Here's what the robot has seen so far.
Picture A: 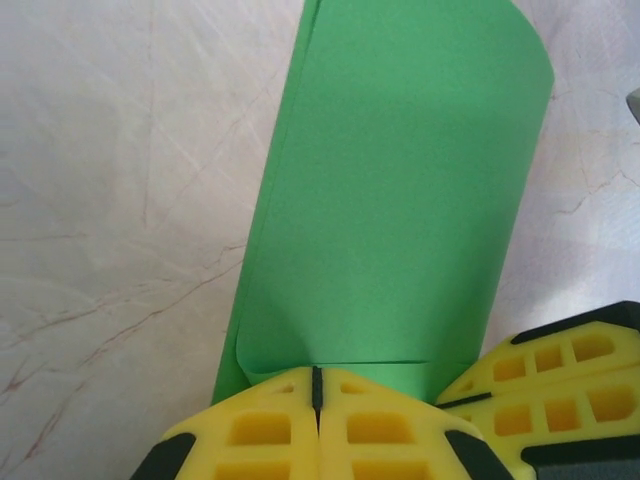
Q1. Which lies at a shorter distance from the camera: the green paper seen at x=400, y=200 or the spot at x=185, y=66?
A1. The spot at x=185, y=66, I think.

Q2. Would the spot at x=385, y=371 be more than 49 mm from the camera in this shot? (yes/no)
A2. yes

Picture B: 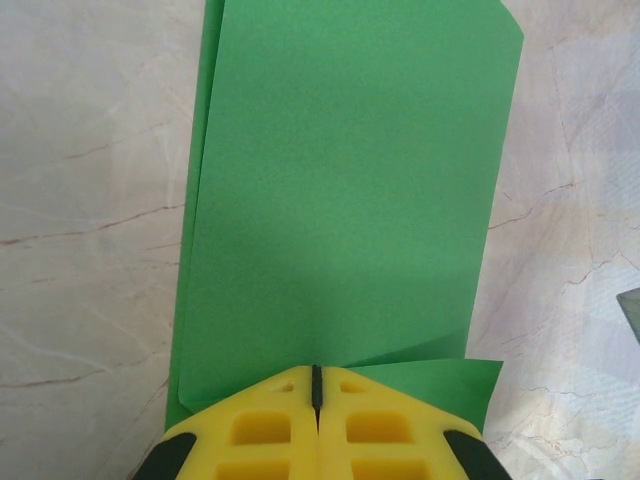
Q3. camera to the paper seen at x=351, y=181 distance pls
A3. Approximately 93 mm.

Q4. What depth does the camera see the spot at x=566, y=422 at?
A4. About 208 mm from the camera.

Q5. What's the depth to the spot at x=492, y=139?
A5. It's about 125 mm away.

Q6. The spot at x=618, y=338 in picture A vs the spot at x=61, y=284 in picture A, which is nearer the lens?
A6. the spot at x=61, y=284 in picture A

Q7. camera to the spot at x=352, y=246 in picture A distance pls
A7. It's 96 mm away.

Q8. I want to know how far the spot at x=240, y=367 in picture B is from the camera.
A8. Roughly 83 mm from the viewpoint.

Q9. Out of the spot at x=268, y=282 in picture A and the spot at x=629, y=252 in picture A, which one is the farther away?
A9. The spot at x=629, y=252 in picture A is deeper.

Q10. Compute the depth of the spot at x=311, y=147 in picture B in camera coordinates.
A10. The camera is 85 mm from the spot at x=311, y=147 in picture B.

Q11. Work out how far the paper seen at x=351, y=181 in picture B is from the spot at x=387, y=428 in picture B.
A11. They're about 53 mm apart.

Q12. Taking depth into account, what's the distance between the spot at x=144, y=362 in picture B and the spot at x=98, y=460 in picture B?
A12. Close to 18 mm.

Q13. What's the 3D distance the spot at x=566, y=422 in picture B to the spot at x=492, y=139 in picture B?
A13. I get 173 mm.

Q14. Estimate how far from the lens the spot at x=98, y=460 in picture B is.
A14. I'd say 69 mm.

